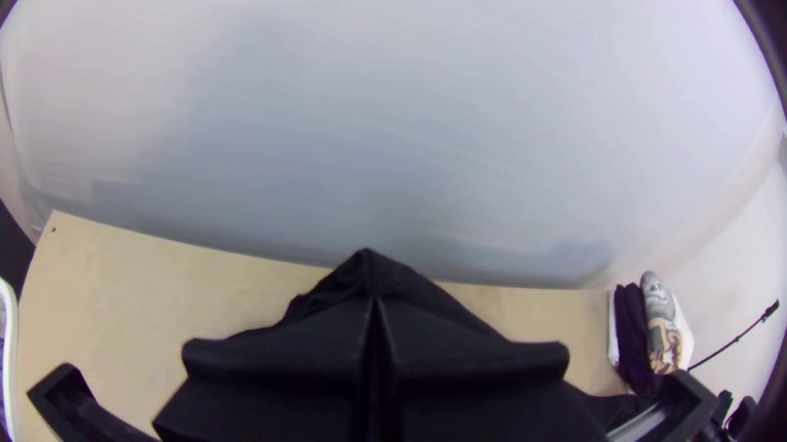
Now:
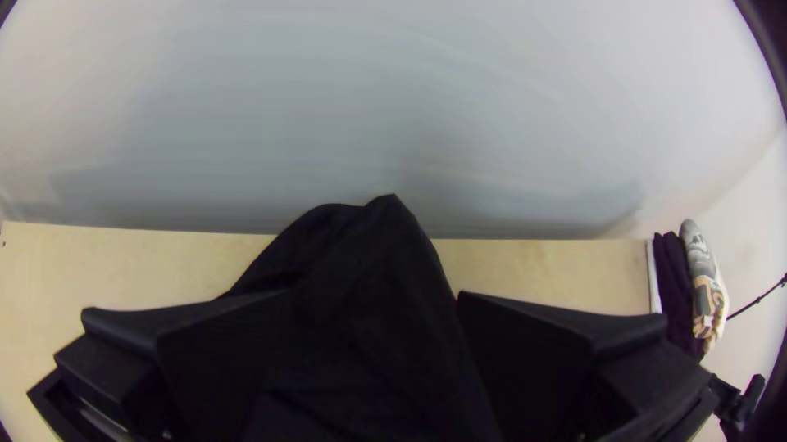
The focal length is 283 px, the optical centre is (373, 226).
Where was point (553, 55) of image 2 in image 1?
[520, 146]
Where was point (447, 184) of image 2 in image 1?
[432, 240]
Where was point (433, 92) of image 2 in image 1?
[425, 173]
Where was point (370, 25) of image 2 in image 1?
[386, 125]
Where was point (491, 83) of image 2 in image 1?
[469, 167]
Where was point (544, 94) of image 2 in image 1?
[512, 175]
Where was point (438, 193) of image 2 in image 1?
[424, 247]
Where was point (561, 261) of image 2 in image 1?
[516, 304]
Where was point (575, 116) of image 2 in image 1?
[540, 190]
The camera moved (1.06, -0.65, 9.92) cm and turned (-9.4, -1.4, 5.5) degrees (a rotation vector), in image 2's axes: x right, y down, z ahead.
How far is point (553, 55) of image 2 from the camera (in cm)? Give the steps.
Match in image 1: (520, 146)
Lens distortion: too large to triangulate
Depth ≈ 19.5 cm
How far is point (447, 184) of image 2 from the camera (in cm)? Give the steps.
Match in image 1: (432, 240)
Lens distortion: small
With the camera's turn undone = (432, 240) rotated by (9.4, 1.4, -5.5) degrees = (439, 187)
Parallax in x = 439 - 447 = -8 px, too small to triangulate
Depth ≈ 37.3 cm
